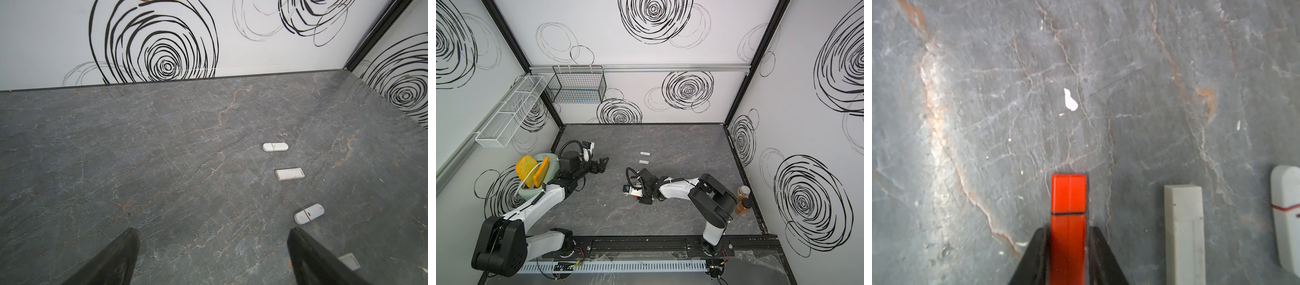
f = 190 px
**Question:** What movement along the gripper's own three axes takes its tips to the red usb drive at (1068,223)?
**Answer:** left: 0 mm; up: 9 mm; back: 1 mm

